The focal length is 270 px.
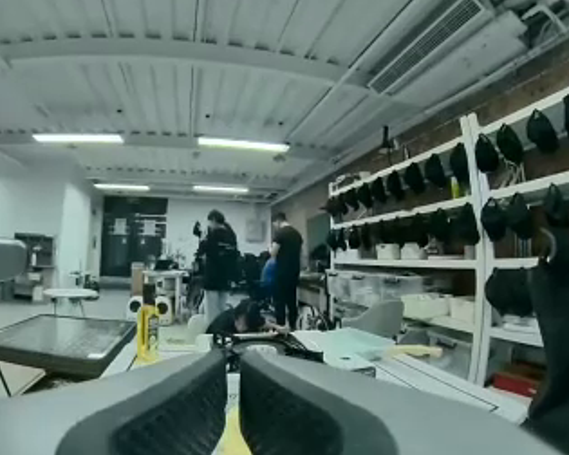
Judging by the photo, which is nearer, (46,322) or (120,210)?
(46,322)

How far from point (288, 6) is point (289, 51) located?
539 mm

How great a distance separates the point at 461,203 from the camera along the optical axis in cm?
185.2

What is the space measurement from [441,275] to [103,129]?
15.452ft

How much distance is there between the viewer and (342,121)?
376.6cm

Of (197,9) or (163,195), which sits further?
(163,195)

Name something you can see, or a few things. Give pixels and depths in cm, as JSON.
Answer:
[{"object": "cloth", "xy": [233, 441], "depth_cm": 34.7}]

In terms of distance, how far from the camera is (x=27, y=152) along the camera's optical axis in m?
3.461

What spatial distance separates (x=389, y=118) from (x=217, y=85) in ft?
7.135

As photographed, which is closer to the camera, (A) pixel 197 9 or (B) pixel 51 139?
(A) pixel 197 9

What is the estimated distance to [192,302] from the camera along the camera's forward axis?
3955mm

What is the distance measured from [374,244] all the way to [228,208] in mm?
3252

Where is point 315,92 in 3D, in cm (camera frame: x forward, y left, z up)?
(303.4, -39.6, 156.7)

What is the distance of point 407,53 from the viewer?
2025mm

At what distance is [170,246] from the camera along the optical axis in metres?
4.816

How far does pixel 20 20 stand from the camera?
127.0 cm

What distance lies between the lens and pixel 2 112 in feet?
7.885

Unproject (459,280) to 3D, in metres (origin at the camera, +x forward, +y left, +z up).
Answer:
(2.393, -1.636, -0.493)
